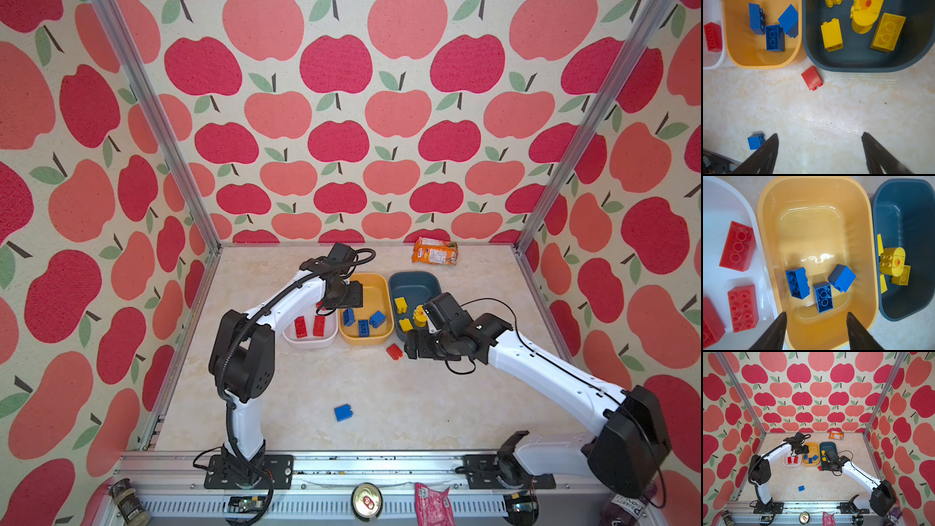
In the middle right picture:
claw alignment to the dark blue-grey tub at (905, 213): Right by 224 millimetres, then up by 77 millimetres.
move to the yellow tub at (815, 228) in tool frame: Left by 1 millimetre, then up by 54 millimetres, then forward by 140 millimetres.
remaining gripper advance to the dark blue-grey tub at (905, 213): 201 millimetres.
